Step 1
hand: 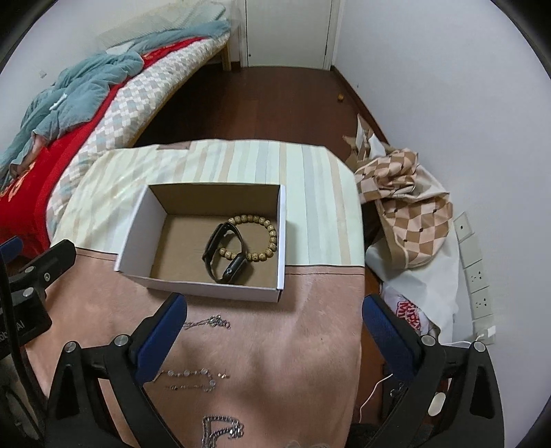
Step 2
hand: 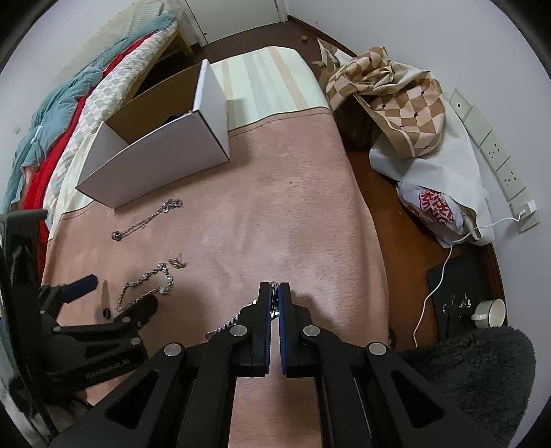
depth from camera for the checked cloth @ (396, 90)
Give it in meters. 0.439
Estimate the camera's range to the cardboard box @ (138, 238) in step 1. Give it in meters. 0.221
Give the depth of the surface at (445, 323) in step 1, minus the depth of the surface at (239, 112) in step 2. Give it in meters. 0.187
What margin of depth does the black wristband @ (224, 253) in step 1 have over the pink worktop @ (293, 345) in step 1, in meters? 0.045
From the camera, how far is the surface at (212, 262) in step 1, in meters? 0.262
